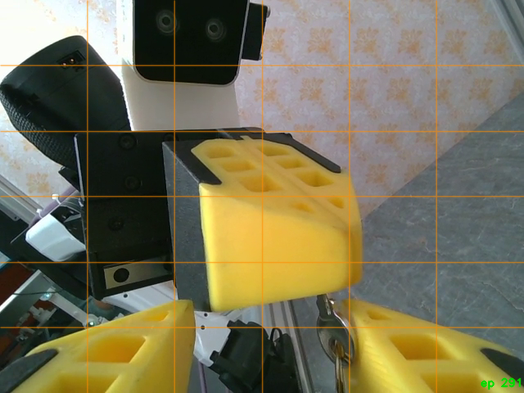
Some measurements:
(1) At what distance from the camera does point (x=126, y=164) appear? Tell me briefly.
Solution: The depth is 11.6 centimeters.
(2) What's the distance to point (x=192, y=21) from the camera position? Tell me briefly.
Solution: The camera is 11.7 centimeters from point (x=192, y=21).
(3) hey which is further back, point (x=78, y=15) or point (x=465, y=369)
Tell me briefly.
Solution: Looks like point (x=78, y=15).
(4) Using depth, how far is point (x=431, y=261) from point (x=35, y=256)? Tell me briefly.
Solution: ~55.9 centimeters
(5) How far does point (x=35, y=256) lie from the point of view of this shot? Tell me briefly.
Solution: About 40.1 centimeters from the camera.
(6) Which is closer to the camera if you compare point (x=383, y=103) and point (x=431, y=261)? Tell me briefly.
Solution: Going with point (x=431, y=261).
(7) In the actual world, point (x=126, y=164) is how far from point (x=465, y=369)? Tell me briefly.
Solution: Roughly 11.3 centimeters in a straight line.
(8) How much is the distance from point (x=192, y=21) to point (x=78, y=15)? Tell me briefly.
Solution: That's roughly 63.9 centimeters.
